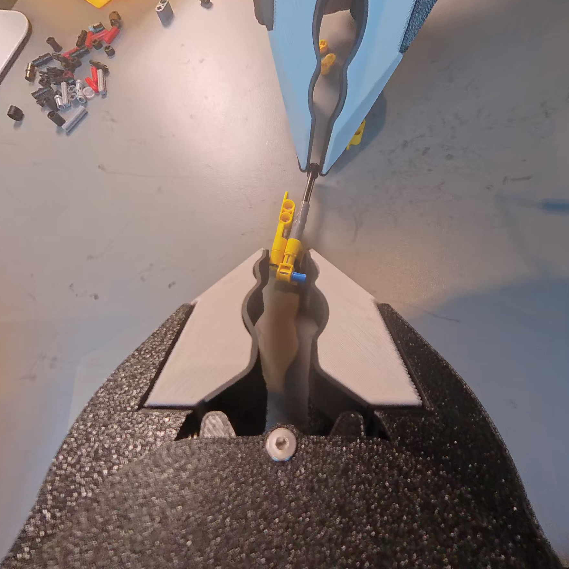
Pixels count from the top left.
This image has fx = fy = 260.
### distance camera the spot at pixel x=501, y=245
(in meters)
The spot at pixel x=501, y=245 is at a depth of 0.141 m.

### How far is the spot at pixel x=402, y=255 from me, looking through this camera? (in meters)
Seen from the camera, the spot at pixel x=402, y=255 lies at a depth of 0.148 m.

### how far is the spot at pixel x=406, y=481 from the spot at pixel x=402, y=255 in real life
(in meters)
In the real scene, the spot at pixel x=402, y=255 and the spot at pixel x=406, y=481 are separated by 0.123 m, point to point.

